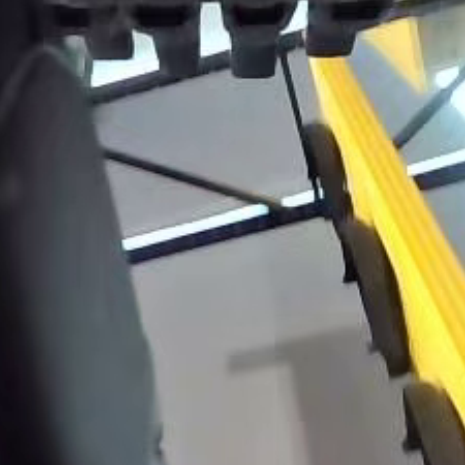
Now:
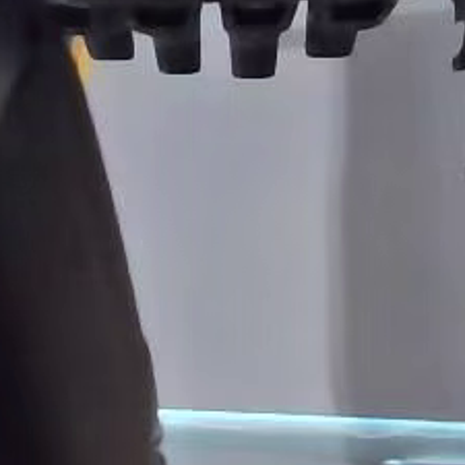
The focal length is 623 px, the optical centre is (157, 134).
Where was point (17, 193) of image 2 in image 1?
on the gripper
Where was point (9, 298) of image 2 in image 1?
on the gripper
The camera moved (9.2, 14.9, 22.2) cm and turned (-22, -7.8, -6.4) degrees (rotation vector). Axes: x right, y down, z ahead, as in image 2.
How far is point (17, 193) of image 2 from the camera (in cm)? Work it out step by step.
Same point in image 1: it moves with the camera, so can't triangulate
Depth by eye ≈ 5.6 cm
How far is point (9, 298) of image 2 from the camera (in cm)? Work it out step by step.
Same point in image 1: it moves with the camera, so can't triangulate
Depth by eye ≈ 5.6 cm
